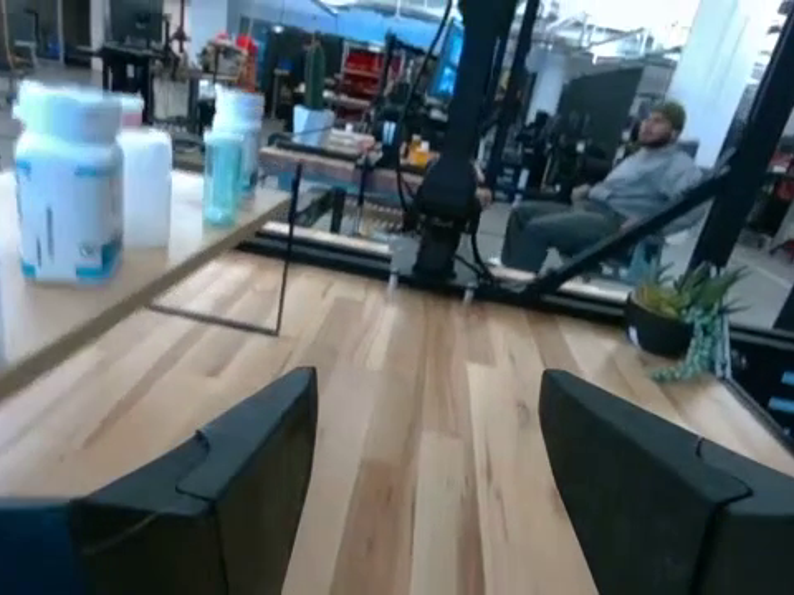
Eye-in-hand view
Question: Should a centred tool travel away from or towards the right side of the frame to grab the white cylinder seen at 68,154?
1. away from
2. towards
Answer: 1.

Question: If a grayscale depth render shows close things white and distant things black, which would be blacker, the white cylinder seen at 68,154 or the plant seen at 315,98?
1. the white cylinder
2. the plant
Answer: 2.

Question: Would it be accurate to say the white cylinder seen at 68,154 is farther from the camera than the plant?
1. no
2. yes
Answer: 1.

